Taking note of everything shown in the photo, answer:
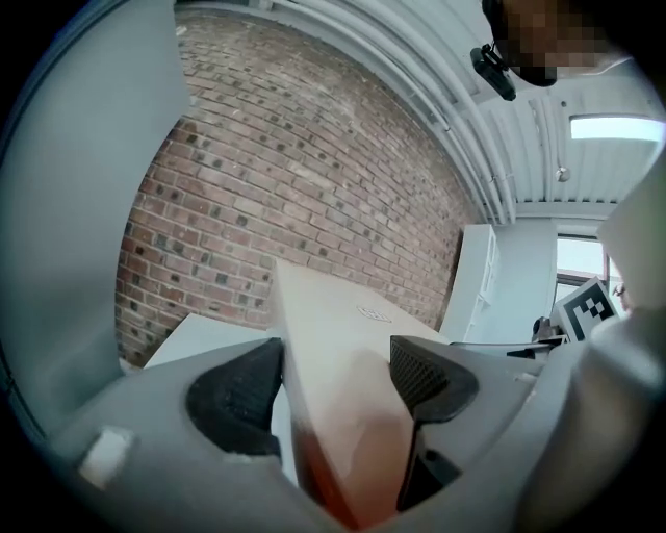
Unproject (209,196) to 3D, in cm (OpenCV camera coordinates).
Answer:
(-46.1, -25.3, 46.0)

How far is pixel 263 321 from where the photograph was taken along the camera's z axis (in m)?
0.61

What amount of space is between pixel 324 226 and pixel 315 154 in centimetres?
33.5

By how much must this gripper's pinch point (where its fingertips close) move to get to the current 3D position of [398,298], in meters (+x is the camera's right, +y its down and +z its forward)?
(0.404, 0.166, 0.863)

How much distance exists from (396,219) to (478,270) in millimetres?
963

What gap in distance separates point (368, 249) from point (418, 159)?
2.704 ft

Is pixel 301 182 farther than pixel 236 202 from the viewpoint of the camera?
Yes

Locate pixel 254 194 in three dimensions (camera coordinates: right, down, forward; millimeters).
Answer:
(-310, -272, 536)

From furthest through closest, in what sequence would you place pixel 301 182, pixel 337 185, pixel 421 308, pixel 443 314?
pixel 443 314 → pixel 421 308 → pixel 337 185 → pixel 301 182

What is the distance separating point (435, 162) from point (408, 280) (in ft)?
3.38

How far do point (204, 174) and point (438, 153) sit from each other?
1.68m

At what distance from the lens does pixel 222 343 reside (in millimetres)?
415

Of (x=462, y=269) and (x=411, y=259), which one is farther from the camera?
(x=462, y=269)

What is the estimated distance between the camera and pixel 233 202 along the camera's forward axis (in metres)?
0.51

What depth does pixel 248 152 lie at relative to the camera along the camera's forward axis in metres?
0.49

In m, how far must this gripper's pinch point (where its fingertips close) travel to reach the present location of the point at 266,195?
0.62

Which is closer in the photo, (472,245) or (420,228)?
(420,228)

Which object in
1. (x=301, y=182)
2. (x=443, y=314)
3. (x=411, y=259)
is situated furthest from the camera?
(x=443, y=314)

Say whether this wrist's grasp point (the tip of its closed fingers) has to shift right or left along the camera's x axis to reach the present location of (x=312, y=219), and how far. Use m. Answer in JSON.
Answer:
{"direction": "left", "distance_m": 0.104}

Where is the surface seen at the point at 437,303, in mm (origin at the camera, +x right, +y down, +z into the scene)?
(933, 354, 1260)

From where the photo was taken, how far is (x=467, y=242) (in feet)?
4.08

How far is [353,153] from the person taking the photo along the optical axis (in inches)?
27.65

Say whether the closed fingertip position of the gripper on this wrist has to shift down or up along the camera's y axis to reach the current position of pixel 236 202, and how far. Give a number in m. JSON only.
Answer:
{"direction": "up", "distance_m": 0.288}

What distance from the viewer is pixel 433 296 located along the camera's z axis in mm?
1201

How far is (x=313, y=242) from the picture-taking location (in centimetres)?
67.1

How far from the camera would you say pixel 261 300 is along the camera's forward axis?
59.7cm

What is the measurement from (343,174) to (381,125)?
1.631 ft
